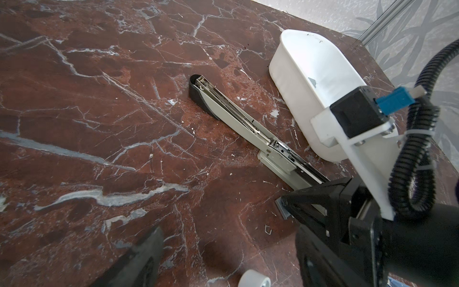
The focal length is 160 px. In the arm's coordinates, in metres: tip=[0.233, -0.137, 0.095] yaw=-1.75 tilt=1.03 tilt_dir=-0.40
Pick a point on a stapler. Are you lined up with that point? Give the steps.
Stapler: at (248, 121)
Spot straight below the gripper: (197, 238)
Error right in the image ≈ 0.052 m
Error up in the image ≈ 0.132 m
Image right, in the arm's axes = (cos(yaw), sin(yaw)) = (cos(-1.75), sin(-1.75)) = (-0.178, -0.984)
Image up, in the arm's axes = (-sin(yaw), cos(yaw)) = (0.984, -0.178)
Move = error right × image right + error up × image up = 0.052 × (-0.178, -0.984) + 0.132 × (0.984, -0.178) = (0.121, -0.075) m
Goal = tip + move = (0.233, -0.137) + (0.121, -0.075) = (0.354, -0.212) m
Distance to move = √(0.121² + (-0.075)²) = 0.142 m
Lined up (within 0.02 m)? 0.142 ≥ 0.02, so no
